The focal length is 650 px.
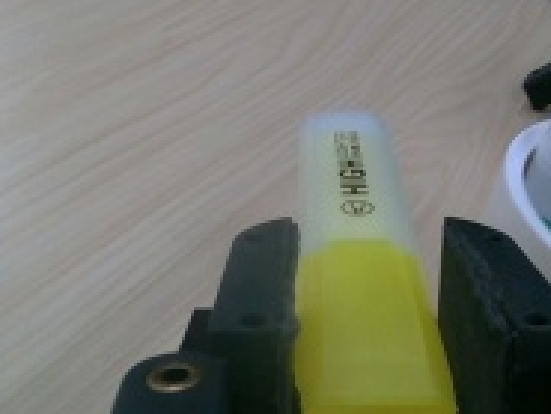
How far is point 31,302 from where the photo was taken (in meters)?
0.236

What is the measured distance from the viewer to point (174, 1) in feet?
1.417

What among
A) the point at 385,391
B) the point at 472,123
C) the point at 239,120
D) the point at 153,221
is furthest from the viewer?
the point at 472,123

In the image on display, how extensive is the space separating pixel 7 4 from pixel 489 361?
15.59 inches

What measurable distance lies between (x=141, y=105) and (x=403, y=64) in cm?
17.3

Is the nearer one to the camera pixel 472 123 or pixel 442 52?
pixel 472 123

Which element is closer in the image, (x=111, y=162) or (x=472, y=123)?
(x=111, y=162)

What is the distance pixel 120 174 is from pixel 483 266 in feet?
0.764

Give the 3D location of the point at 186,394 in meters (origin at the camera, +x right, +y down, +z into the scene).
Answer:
(-0.009, 0.020, 0.068)

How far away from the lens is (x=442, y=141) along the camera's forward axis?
352 millimetres

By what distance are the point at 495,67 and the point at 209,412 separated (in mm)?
413

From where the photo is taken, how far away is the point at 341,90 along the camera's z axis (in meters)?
0.376

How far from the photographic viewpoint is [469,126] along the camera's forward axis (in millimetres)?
367

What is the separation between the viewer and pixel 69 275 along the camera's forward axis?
24.8 cm

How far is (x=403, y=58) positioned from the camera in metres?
0.420

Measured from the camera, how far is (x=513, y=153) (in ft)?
0.593

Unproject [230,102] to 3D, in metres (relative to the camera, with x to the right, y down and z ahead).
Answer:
(-0.024, -0.056, 0.351)

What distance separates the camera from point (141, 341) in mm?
230

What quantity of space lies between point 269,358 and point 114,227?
0.679ft

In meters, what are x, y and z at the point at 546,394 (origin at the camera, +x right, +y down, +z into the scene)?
(0.031, 0.022, 0.072)

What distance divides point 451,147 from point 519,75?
116 mm

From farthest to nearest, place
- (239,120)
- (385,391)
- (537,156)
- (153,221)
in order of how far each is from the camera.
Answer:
1. (239,120)
2. (153,221)
3. (537,156)
4. (385,391)

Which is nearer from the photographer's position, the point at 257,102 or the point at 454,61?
the point at 257,102
